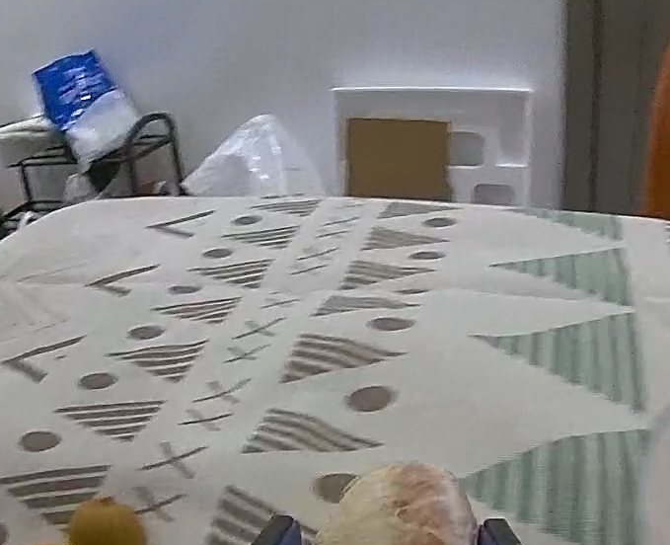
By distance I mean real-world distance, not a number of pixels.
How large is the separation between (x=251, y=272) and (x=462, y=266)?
0.383 feet

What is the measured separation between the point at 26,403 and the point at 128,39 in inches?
69.25

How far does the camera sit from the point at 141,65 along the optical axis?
74.44 inches

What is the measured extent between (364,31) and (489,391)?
1505 mm

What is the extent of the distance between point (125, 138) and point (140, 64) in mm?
218

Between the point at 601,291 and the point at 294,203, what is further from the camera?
the point at 294,203

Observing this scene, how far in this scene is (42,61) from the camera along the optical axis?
1.985 meters

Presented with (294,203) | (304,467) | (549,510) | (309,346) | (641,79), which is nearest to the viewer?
(549,510)

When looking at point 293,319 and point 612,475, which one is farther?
point 293,319

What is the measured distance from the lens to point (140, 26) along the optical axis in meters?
1.842

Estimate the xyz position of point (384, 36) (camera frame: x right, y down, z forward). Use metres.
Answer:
(0.106, -0.548, 1.643)

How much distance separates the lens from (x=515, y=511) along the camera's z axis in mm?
223

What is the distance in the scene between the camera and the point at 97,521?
216 millimetres

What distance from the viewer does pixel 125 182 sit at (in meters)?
1.940

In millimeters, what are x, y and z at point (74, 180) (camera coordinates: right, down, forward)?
(-704, -260, 1902)

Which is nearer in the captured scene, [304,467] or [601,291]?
[304,467]

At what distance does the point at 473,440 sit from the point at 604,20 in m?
1.434

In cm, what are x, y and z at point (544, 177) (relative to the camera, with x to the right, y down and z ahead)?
(47.6, -22.5, 164.1)

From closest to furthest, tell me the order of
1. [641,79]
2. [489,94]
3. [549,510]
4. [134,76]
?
[549,510], [641,79], [489,94], [134,76]

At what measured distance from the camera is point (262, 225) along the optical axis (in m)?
0.470

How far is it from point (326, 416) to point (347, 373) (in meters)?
0.025

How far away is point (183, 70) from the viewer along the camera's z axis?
1855 mm

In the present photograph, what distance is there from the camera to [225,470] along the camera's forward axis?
0.254 m
